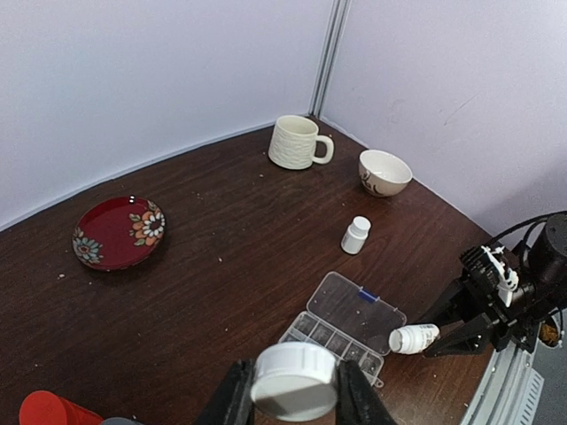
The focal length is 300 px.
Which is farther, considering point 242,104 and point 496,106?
point 242,104

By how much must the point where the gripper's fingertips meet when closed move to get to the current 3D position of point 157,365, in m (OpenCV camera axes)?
(-0.161, 0.118, 0.210)

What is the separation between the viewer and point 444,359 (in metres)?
0.364

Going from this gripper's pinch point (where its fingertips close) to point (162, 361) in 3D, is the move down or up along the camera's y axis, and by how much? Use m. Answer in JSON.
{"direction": "down", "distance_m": 0.114}

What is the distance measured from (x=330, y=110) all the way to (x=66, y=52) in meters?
0.736

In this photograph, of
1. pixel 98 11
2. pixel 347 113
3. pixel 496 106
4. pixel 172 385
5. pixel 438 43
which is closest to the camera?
pixel 172 385

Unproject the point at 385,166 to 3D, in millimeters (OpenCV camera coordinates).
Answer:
(207, -120, 626)

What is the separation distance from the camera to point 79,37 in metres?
0.337

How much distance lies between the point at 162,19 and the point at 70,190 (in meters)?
0.373

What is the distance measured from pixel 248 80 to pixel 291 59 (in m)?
0.143

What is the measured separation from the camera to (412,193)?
0.653 meters

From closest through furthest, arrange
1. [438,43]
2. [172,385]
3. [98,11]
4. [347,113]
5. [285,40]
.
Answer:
[172,385] < [98,11] < [438,43] < [285,40] < [347,113]

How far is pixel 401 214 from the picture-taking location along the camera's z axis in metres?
0.586

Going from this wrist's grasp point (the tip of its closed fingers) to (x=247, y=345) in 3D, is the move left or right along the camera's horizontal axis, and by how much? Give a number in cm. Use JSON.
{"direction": "left", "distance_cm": 5.5}

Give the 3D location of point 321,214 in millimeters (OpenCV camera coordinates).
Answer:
(54, -12, 543)

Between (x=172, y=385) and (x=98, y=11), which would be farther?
(x=98, y=11)

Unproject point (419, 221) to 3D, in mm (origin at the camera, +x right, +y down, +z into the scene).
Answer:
(265, 1, 580)

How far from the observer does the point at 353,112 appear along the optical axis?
822 mm

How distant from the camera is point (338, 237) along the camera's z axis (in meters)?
0.509

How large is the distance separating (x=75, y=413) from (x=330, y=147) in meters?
0.604

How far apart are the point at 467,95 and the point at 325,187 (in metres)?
0.410

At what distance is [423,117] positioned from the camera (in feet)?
2.226

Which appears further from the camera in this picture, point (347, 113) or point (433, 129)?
point (347, 113)

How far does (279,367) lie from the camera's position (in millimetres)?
80

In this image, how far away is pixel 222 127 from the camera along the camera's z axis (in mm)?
688

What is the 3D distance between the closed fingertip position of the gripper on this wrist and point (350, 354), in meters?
0.290

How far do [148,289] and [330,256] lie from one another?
0.283 metres
